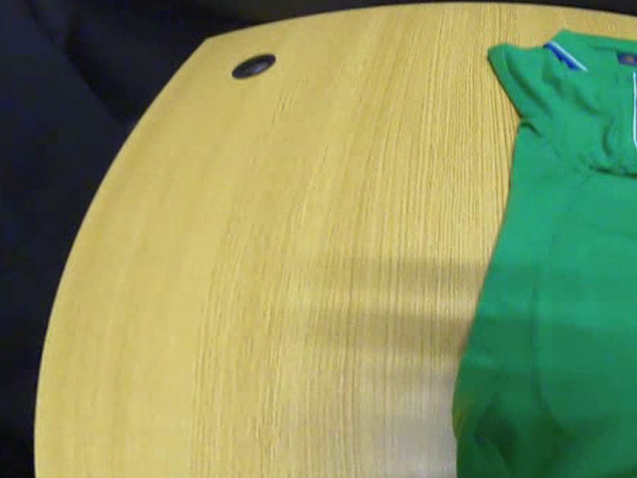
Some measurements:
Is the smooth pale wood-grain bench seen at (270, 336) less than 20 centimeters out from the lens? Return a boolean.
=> false
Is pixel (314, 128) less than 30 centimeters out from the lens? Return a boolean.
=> false
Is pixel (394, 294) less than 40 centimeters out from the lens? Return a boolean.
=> true
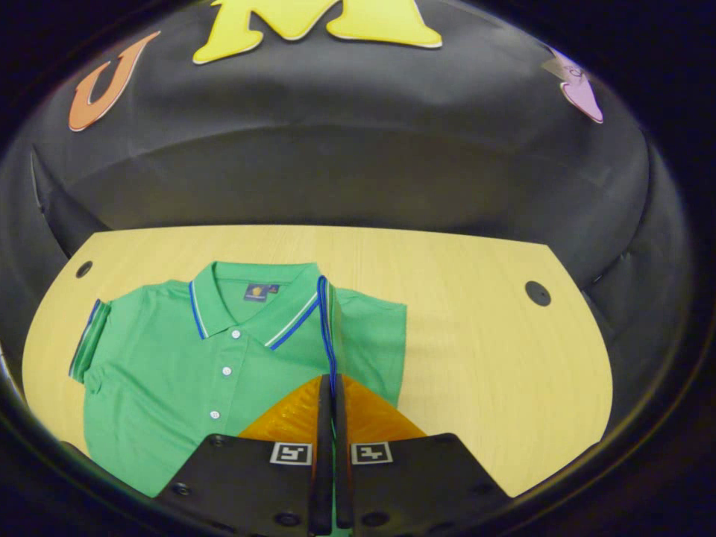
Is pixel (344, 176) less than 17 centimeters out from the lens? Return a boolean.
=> false
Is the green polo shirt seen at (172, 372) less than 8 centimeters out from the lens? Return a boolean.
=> false
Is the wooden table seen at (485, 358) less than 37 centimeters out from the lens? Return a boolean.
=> true
